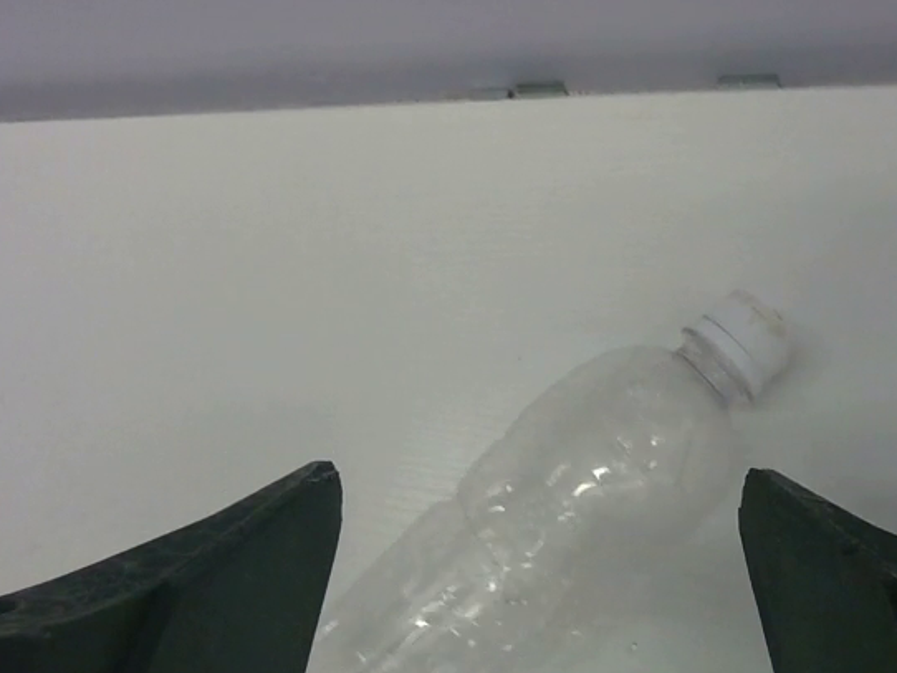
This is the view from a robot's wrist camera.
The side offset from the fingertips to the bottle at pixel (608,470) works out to 2.4cm to the right.
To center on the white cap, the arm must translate right.
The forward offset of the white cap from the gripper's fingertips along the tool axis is 9.6cm.
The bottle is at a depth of 26.7cm.
